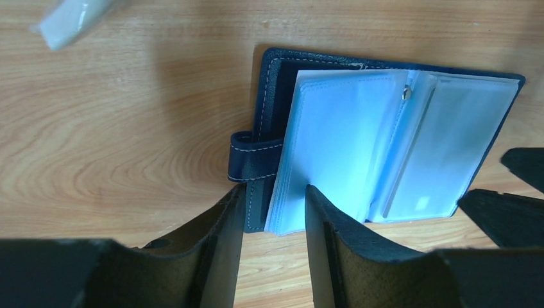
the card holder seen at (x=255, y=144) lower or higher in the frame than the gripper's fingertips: higher
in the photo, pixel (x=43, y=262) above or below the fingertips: below
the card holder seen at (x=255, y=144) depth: 5 in
